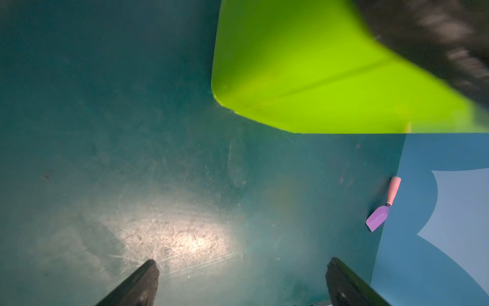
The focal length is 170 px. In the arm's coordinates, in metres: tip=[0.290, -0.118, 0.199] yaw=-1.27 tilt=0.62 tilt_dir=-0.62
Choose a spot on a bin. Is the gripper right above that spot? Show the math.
Bin: at (290, 79)
Where the gripper would land: (177, 192)
Gap right in the picture: about 0.066 m
Gap up in the picture: about 0.114 m
Picture right, in the arm's axes = (cos(yaw), sin(yaw)) = (cos(-1.27), sin(-1.27)) = (0.296, -0.955)
Picture up, in the arm's axes = (-sin(yaw), cos(yaw)) = (0.955, 0.296)
Move = gap right * picture right + gap up * picture up = 0.066 * (0.296, -0.955) + 0.114 * (0.955, 0.296) = (0.128, -0.029) m
Goal = tip + move = (0.290, -0.118) + (0.128, -0.029) = (0.418, -0.147) m
Length of the move = sqrt(0.128^2 + (-0.029)^2) = 0.131 m
Lined up (within 0.02 m)? 0.131 >= 0.02, so no
